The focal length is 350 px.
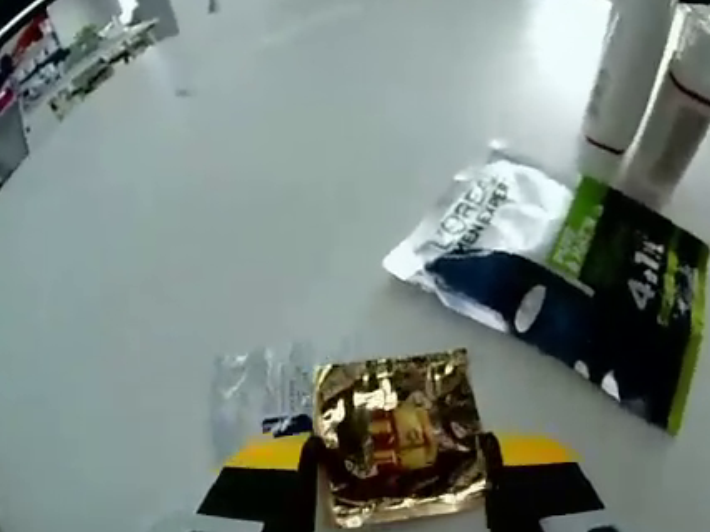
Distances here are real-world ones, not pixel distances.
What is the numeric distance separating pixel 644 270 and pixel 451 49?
0.919ft

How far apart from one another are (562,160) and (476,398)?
15.6 centimetres

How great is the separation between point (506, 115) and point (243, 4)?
879 millimetres

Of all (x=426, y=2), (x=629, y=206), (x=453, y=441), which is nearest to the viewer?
(x=453, y=441)

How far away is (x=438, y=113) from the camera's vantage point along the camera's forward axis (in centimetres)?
22.9

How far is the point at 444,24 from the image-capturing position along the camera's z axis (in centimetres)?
34.9

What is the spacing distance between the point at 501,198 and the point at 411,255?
0.060 m

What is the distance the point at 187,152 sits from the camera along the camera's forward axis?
268 mm

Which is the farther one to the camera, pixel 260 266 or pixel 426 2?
pixel 426 2

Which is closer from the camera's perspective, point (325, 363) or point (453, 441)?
point (453, 441)

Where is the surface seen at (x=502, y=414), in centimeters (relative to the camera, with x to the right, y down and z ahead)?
(5.6, 5.7, 11.7)

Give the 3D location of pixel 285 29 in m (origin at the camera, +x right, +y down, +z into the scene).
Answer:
(-0.111, -0.353, 0.432)

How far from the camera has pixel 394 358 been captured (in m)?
0.130

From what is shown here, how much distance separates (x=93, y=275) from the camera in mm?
210

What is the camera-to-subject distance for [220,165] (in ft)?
0.798

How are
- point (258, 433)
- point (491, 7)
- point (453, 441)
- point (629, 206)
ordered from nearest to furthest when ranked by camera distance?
point (453, 441) < point (258, 433) < point (629, 206) < point (491, 7)

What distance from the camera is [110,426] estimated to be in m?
0.142

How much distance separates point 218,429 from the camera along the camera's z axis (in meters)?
0.135

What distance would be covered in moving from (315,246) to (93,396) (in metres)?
0.161

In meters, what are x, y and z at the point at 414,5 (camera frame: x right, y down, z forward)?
(0.078, -0.391, 0.416)

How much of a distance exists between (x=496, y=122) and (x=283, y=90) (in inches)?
7.58

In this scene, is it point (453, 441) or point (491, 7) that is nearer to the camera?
point (453, 441)

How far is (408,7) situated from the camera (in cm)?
41.4
